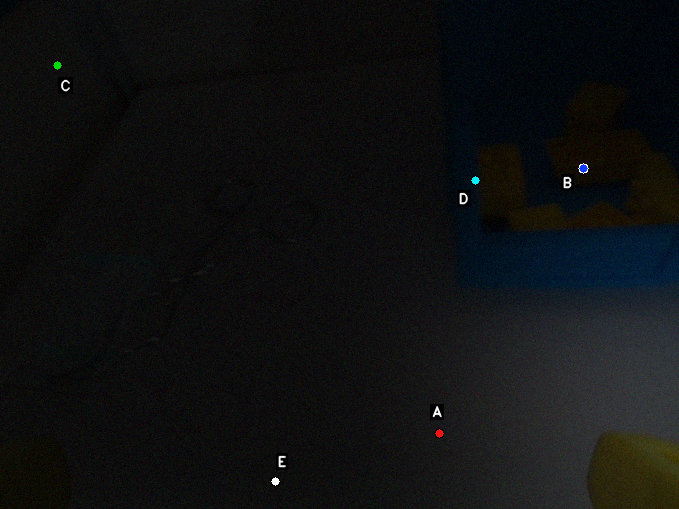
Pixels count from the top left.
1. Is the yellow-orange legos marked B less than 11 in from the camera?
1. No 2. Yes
1. No
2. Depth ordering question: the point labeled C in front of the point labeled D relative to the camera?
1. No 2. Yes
1. No
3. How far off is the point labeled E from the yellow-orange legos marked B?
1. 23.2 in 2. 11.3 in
2. 11.3 in
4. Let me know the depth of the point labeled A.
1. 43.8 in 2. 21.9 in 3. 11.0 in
3. 11.0 in
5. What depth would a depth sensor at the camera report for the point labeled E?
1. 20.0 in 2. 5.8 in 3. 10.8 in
3. 10.8 in
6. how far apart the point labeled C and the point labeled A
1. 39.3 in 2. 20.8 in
2. 20.8 in
